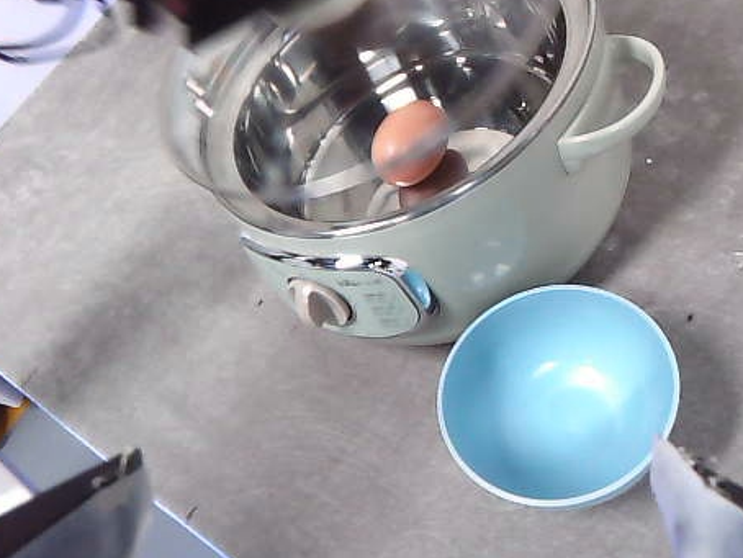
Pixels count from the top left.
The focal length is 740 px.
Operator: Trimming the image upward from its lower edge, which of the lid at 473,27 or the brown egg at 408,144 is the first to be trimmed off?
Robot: The brown egg.
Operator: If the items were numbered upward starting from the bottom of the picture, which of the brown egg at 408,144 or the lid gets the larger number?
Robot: The lid.
